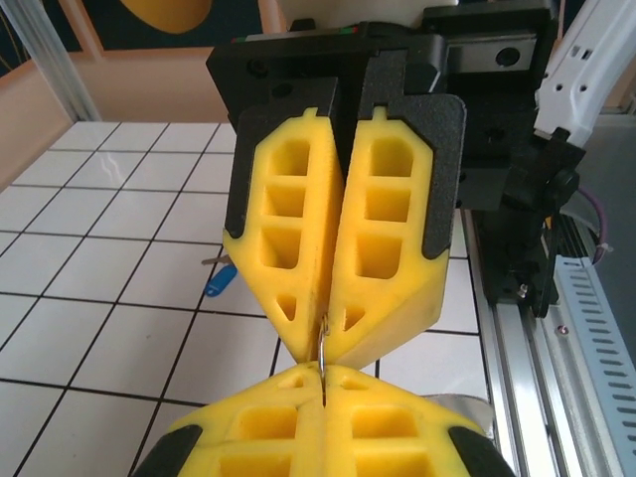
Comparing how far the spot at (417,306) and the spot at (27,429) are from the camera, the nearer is the spot at (417,306).
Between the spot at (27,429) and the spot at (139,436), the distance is 11 centimeters.
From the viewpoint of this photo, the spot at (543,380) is 36 centimeters away.
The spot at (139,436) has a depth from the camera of 35 centimeters.
